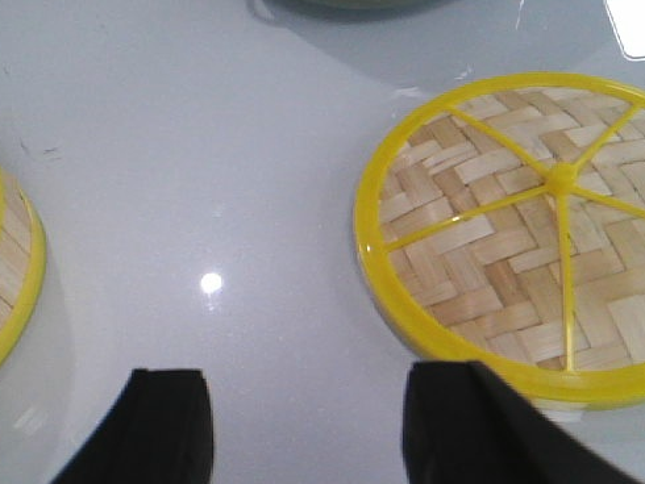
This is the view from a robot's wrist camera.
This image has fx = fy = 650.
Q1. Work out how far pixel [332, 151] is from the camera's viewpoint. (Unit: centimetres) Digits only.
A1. 44.0

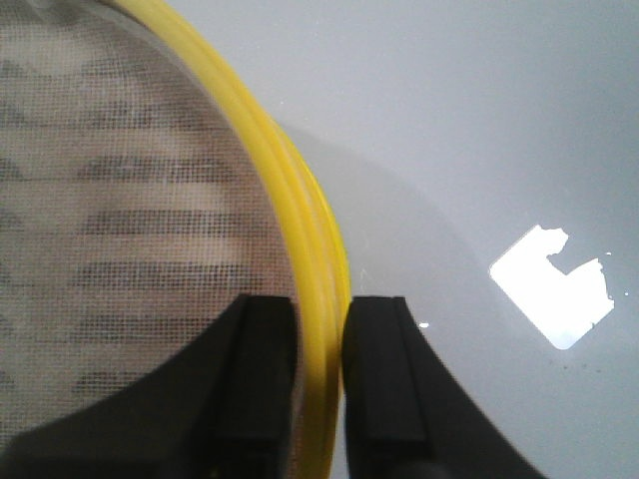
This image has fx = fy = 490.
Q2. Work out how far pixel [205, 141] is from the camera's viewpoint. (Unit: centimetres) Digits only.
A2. 14.8

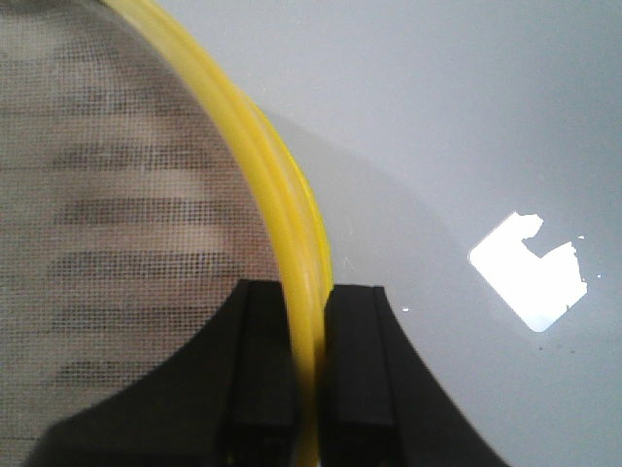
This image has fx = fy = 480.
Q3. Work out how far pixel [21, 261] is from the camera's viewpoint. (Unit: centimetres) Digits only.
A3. 15.6

